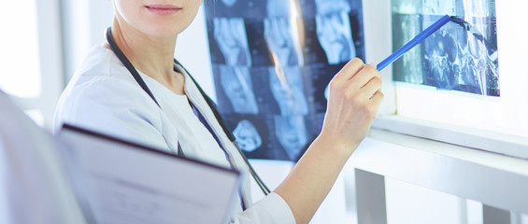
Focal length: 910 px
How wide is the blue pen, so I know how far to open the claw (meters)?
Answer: 0.009 m
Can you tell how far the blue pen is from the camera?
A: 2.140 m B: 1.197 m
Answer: B
